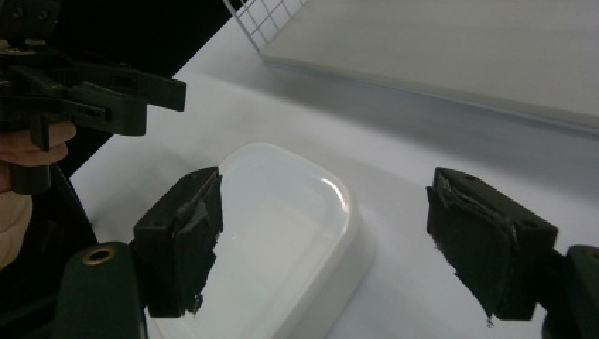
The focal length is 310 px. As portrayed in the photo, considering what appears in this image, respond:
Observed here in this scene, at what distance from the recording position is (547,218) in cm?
17.0

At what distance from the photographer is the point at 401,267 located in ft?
0.627

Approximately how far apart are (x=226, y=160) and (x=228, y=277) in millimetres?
84

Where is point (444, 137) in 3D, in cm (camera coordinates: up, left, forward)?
(2.3, -10.7, 22.5)

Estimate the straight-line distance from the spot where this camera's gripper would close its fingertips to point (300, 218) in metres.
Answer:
0.055

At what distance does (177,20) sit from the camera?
0.574 meters

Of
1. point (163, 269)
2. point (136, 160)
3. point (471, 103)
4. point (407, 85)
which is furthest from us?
point (136, 160)

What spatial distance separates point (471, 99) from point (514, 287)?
0.187 meters

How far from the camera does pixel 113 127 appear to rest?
7.10 inches

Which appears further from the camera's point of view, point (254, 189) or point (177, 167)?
point (177, 167)

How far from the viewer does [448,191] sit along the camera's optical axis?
3.50 inches

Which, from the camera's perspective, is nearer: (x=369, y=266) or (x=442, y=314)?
(x=442, y=314)

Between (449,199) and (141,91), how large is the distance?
0.774ft

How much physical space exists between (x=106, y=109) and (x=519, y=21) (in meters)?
0.294

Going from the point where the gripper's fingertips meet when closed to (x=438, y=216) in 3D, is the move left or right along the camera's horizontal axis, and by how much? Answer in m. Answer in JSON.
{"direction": "right", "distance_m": 0.034}

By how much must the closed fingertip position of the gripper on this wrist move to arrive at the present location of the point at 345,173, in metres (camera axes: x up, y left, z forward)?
(0.003, -0.029, 0.135)

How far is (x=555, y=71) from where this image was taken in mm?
197

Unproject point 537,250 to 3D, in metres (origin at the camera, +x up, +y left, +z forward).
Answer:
(-0.017, -0.051, 0.065)

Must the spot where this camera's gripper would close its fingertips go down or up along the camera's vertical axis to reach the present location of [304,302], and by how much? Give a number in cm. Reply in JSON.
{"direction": "down", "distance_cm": 5.5}

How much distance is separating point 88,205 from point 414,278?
0.396 metres

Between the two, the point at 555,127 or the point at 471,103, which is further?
the point at 471,103

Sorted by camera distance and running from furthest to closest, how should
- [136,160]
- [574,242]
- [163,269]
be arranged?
[136,160], [574,242], [163,269]

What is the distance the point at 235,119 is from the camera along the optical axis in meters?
0.355

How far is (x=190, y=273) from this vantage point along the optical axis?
0.241 feet

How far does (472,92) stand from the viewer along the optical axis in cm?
21.7

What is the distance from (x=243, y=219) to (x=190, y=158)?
0.199m

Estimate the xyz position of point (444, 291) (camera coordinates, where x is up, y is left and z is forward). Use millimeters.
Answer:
(-70, -83, 174)
